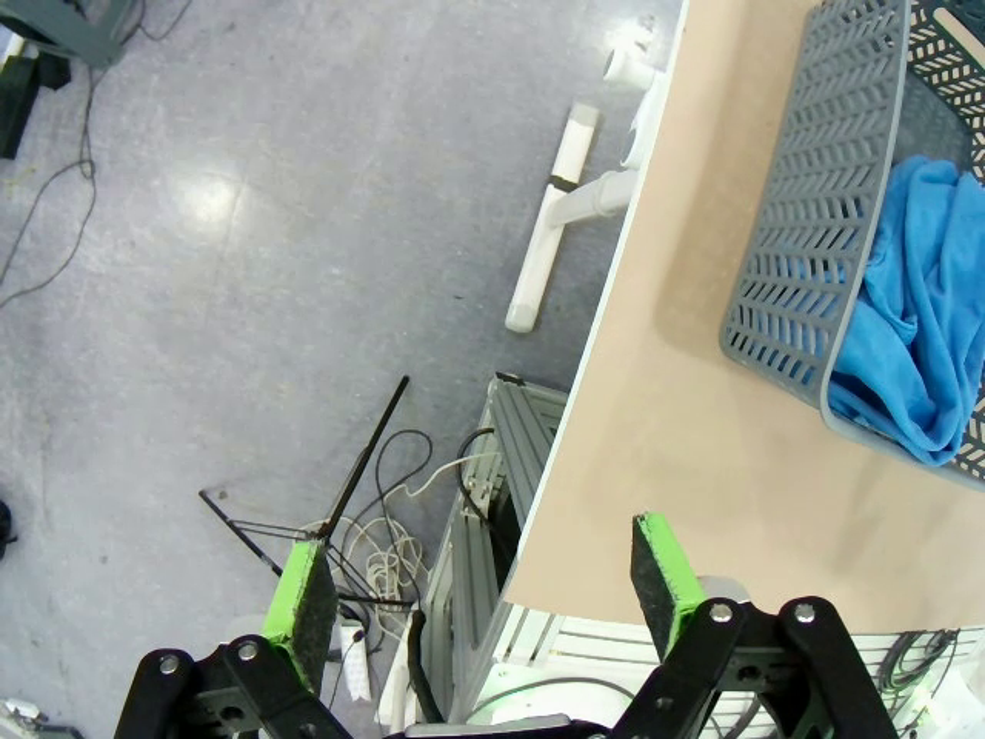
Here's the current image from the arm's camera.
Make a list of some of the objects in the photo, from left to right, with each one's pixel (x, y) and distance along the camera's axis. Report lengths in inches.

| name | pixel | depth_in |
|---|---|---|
| white power strip | [354, 667] | 50.3 |
| white cable | [393, 568] | 52.3 |
| gray plastic basket | [879, 83] | 8.3 |
| blue cloth | [908, 367] | 9.2 |

